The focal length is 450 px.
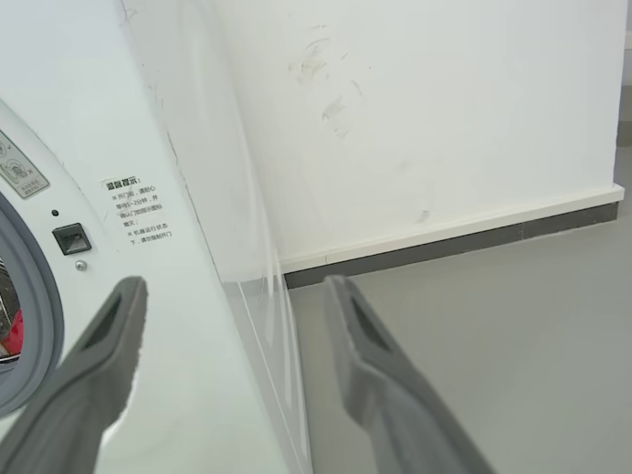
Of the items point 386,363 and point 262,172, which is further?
point 262,172

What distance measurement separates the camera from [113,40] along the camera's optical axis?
0.774 ft

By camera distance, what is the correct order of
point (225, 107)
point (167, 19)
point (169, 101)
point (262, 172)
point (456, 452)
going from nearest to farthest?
1. point (456, 452)
2. point (169, 101)
3. point (167, 19)
4. point (225, 107)
5. point (262, 172)

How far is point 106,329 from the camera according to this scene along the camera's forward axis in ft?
0.285

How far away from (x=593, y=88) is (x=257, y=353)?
0.816 m

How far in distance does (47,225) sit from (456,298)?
2.553ft

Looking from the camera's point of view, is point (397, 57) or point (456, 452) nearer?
point (456, 452)

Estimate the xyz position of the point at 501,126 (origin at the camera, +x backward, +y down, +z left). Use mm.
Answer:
(-915, -202, -333)

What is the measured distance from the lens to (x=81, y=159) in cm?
26.1

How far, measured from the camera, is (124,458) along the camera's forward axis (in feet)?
1.306

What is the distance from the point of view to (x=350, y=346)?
0.093 metres

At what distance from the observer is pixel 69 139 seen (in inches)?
10.04

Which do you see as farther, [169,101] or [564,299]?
[564,299]

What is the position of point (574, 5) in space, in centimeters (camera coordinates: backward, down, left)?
(-82.9, -37.7, -41.4)

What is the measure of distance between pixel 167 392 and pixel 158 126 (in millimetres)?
225

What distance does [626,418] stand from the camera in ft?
2.117

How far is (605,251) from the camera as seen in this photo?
948mm

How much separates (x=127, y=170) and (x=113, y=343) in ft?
0.701

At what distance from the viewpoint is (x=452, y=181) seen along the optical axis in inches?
37.82

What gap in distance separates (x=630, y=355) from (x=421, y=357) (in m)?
0.289

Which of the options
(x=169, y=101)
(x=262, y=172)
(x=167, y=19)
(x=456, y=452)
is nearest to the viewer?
(x=456, y=452)

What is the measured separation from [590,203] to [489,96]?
313 millimetres

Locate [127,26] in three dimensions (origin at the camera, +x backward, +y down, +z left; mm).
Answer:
(-237, -116, 103)
